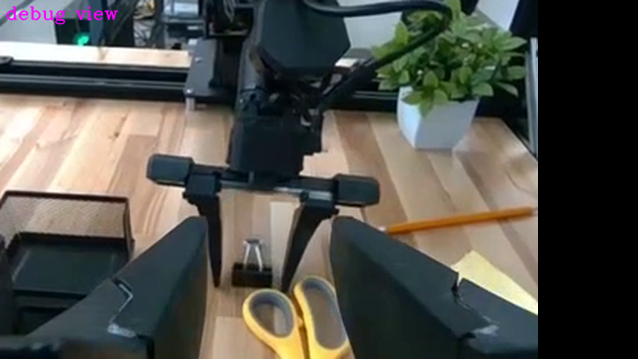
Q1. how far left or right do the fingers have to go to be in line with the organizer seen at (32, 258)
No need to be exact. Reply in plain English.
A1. Maybe 181 mm to the left.

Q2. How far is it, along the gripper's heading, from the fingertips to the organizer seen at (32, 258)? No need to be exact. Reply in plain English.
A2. The organizer seen at (32, 258): 264 mm.

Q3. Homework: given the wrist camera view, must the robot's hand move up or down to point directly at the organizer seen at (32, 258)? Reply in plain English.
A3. Move down in the image.

